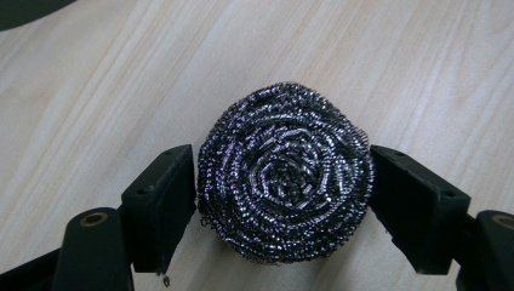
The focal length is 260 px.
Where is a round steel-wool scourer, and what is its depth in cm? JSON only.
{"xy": [286, 165], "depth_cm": 7.8}
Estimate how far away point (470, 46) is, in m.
0.125
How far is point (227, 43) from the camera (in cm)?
12.7
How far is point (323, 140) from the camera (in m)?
0.078
